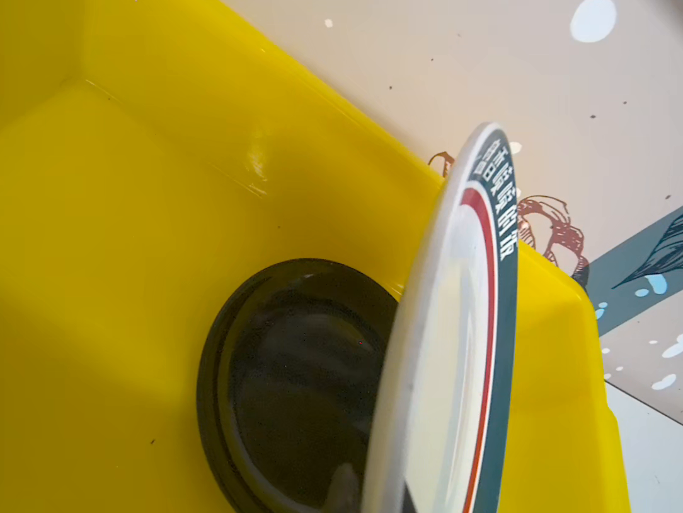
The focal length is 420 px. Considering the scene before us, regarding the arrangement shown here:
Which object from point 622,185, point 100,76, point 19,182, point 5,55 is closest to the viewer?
point 5,55

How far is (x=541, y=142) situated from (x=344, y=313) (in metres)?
0.168

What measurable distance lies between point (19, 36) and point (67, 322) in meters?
0.126

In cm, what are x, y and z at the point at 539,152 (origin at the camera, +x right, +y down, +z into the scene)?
(13.5, -6.6, 27.9)

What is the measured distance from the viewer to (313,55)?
257 mm

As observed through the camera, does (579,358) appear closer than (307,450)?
No

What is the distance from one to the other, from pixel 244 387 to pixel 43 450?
83 millimetres

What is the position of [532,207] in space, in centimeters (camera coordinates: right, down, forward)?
(14.5, -3.5, 31.2)

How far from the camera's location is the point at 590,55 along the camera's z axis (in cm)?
23.0

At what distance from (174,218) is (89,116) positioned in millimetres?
76

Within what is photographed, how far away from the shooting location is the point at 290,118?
0.795 ft

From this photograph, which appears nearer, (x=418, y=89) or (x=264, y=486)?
(x=264, y=486)

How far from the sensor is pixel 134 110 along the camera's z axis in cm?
26.2

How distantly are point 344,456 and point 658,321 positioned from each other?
1.089ft

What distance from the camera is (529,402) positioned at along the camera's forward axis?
0.889 ft

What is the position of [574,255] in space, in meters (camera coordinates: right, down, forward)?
(0.193, -0.001, 0.340)

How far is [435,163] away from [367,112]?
6.0cm

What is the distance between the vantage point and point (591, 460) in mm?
222

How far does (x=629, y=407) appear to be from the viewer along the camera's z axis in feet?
1.391

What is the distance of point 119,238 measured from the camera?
0.238m

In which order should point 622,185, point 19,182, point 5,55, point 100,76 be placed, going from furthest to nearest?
point 622,185 → point 100,76 → point 19,182 → point 5,55

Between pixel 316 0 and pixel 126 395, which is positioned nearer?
pixel 126 395

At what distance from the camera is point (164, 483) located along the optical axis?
7.85 inches
